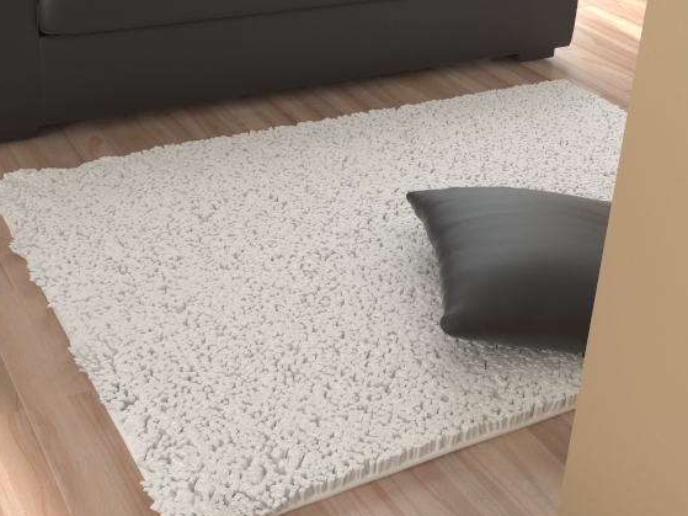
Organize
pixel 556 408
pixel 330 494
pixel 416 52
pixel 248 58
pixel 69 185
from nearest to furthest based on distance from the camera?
pixel 330 494 → pixel 556 408 → pixel 69 185 → pixel 248 58 → pixel 416 52

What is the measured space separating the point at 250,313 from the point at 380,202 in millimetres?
630

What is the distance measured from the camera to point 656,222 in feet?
3.77

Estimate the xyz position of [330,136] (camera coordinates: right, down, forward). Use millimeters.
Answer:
(-41, -365, 3235)

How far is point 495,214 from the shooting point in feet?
8.11

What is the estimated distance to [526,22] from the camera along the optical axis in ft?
12.6

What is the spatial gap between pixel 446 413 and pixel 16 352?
35.0 inches

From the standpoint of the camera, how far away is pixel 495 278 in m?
2.28

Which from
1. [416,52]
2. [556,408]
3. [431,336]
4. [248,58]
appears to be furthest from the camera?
[416,52]

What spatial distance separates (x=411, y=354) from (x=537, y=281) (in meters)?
0.30

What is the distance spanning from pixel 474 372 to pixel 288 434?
431 mm

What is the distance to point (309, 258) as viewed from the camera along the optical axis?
261 cm

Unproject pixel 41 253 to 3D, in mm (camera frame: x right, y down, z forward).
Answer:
(-714, -13, 2575)

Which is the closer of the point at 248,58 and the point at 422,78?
the point at 248,58

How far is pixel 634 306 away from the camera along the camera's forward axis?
1.21 meters

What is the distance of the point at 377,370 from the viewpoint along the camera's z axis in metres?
2.25

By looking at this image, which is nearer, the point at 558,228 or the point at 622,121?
the point at 558,228

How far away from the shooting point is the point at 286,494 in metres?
1.96

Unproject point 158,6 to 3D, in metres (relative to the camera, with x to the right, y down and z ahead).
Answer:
(-0.54, -0.73, 3.08)

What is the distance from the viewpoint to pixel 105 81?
314cm

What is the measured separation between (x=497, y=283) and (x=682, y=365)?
43.4 inches

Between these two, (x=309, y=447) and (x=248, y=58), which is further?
(x=248, y=58)

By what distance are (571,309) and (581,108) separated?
144 centimetres
